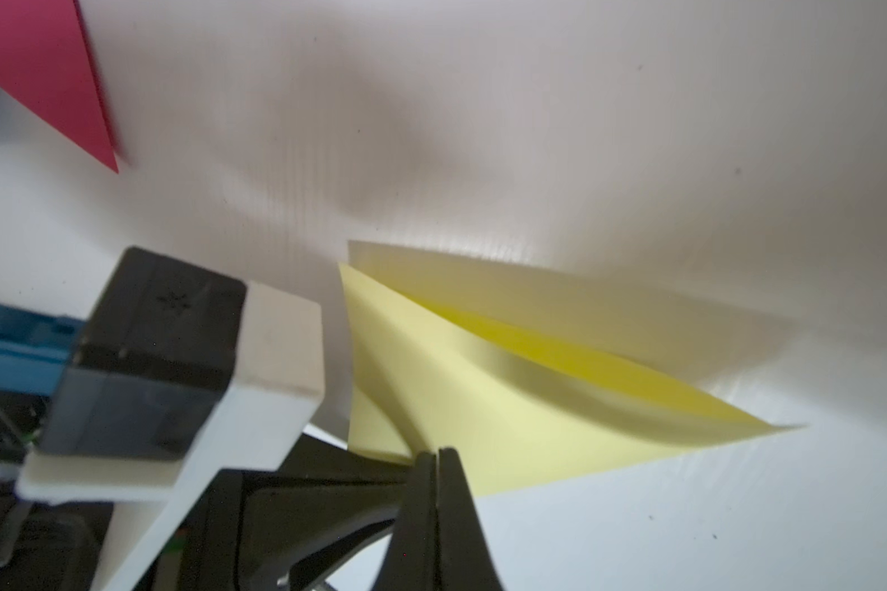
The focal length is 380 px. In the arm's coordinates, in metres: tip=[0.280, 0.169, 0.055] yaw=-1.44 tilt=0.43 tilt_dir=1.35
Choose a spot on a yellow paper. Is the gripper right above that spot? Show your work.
Yellow paper: pixel (546, 409)
Where the gripper would land: (484, 372)
Offset right in the picture ≈ 0.022 m
Offset up in the picture ≈ -0.008 m
Picture right, in the arm's axes = (cos(yaw), sin(yaw)) = (cos(-1.44), sin(-1.44)) = (0.130, -0.991)
Picture up, in the arm's axes = (-sin(yaw), cos(yaw)) = (0.991, 0.130)
Move = offset right × picture right + offset up × picture up = 0.022 × (0.130, -0.991) + (-0.008) × (0.991, 0.130) = (-0.005, -0.023) m
Target = tip + move = (0.280, 0.169) + (-0.005, -0.023) = (0.275, 0.146) m
Distance to move = √((-0.005)² + (-0.023)²) = 0.024 m
Lined up (within 0.02 m)? 0.024 ≥ 0.02, so no
